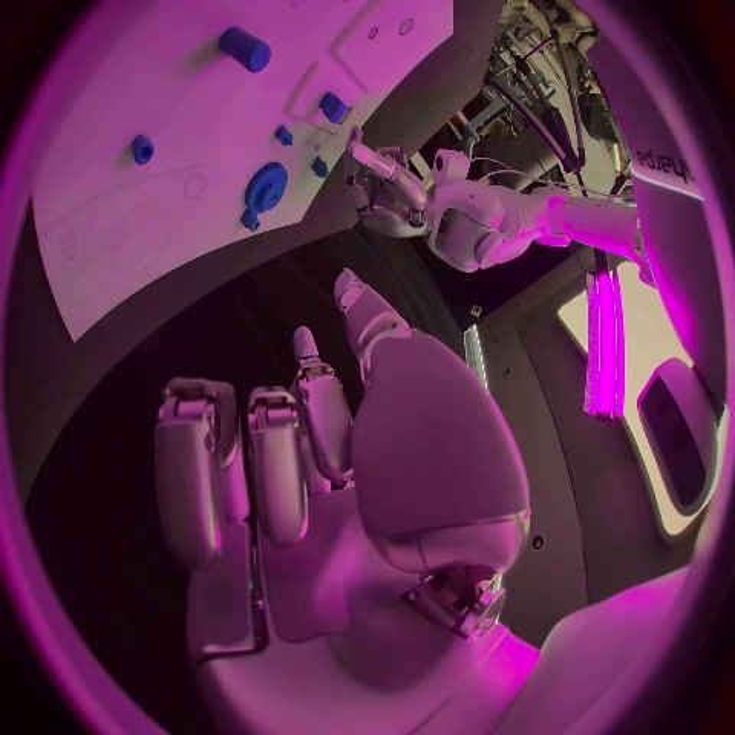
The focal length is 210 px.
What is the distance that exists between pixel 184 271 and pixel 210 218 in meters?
0.072

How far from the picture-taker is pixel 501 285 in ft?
7.577

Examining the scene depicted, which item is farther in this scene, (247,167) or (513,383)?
(513,383)

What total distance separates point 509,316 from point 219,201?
2.875 metres

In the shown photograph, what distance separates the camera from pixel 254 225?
9.04 inches

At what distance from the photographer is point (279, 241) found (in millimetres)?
368

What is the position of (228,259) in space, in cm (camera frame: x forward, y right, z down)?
(27.0, -21.0, -13.7)

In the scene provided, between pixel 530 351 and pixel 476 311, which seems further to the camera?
pixel 476 311

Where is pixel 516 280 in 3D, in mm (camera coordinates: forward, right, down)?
(2206, 2069, -923)

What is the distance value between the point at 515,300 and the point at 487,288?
0.404m

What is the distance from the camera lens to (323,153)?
0.244 metres

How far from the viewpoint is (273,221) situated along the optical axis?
0.951 ft

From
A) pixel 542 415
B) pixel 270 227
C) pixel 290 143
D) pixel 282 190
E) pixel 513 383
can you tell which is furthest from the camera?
pixel 513 383

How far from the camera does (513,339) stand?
1.920m

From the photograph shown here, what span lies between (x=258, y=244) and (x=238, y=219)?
10.3cm

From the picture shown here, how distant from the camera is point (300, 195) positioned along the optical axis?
11.59 inches

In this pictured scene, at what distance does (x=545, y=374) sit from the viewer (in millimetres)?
1377

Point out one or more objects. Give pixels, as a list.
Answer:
- board [152, 230]
